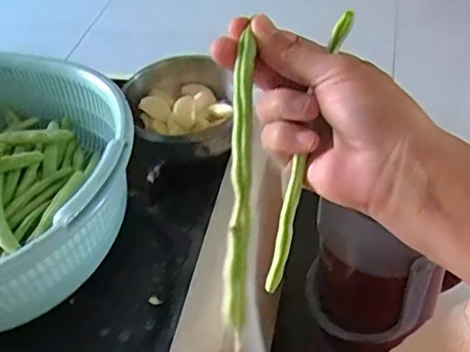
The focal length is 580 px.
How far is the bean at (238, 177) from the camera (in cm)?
29.2
